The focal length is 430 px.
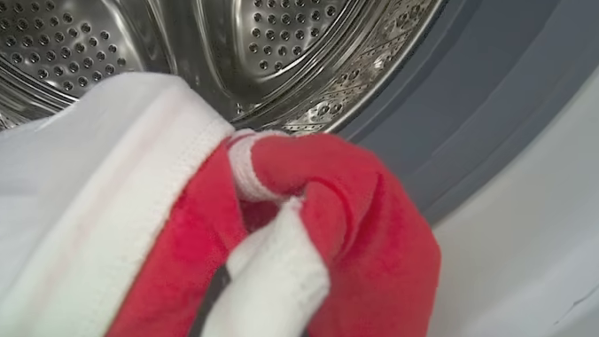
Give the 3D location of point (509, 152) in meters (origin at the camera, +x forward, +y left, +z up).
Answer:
(0.153, -0.070, 0.005)

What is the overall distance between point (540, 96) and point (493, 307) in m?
0.091

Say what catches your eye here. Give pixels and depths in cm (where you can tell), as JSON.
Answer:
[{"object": "washing machine", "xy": [580, 228], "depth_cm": 17.3}, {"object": "clothes", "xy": [350, 246]}]

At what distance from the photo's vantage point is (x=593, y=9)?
0.133m

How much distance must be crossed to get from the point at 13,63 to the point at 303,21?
0.291 metres

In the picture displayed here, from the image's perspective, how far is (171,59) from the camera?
44.7cm

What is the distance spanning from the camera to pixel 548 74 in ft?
0.468

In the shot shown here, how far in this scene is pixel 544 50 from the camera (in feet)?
0.455

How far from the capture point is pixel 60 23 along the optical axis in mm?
413

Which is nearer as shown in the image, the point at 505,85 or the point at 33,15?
the point at 505,85

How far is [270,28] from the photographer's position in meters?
0.461

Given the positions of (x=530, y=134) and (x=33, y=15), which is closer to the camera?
(x=530, y=134)

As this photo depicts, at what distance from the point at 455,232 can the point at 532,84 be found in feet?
0.182

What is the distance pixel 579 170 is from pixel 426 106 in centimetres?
5.8

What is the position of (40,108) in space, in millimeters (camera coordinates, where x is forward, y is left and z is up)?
(425, 262, 62)

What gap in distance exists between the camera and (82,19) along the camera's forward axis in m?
0.416

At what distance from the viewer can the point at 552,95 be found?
145 millimetres
